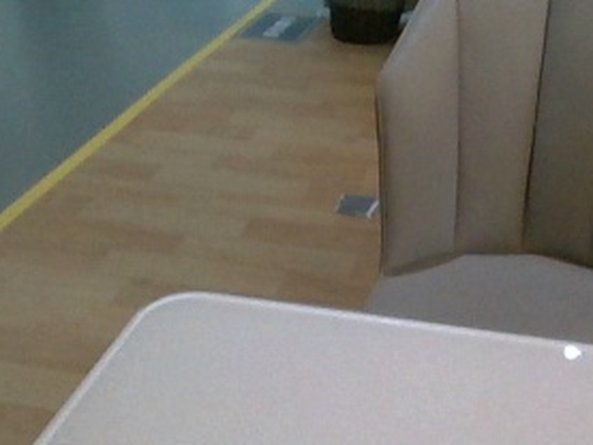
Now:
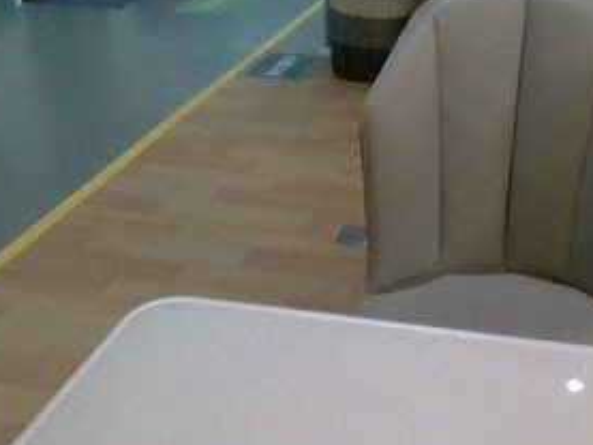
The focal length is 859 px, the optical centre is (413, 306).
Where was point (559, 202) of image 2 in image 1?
[583, 180]
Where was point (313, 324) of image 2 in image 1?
[340, 323]
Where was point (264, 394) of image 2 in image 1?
[291, 405]
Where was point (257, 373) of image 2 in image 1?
[283, 380]
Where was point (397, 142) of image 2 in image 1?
[414, 116]
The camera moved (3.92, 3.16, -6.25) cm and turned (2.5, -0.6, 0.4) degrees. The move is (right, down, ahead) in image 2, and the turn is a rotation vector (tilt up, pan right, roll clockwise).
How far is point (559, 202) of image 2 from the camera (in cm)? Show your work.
Match in image 1: (583, 180)
Lens distortion: small
Without the rotation = (583, 180) rotated by (-2.5, 0.6, -0.4) degrees = (591, 217)
Disparity in x = 591 − 559 = 32 px
Pixels from centre = 591 − 413 = 178 px
Depth = (focal length × move right − pixels from centre × move ahead) ÷ disparity = (859 × 3.92 − 178 × (-6.25)) ÷ 32 = (3367.28 − (-1112.5)) ÷ 32 = 4479.78 ÷ 32 = 140.0 cm
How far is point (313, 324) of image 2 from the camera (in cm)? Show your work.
Match in image 1: (340, 323)
Lens distortion: small
Without the rotation = (340, 323) rotated by (-2.5, 0.6, -0.4) degrees = (349, 361)
Disparity in y = 361 − 324 = 37 px
Pixels from centre = 361 − 306 = 55 px
Depth = (focal length × move down − pixels from centre × move ahead) ÷ disparity = (859 × 3.16 − 55 × (-6.25)) ÷ 37 = (2714.44 − (-343.75)) ÷ 37 = 3058.19 ÷ 37 = 82.7 cm
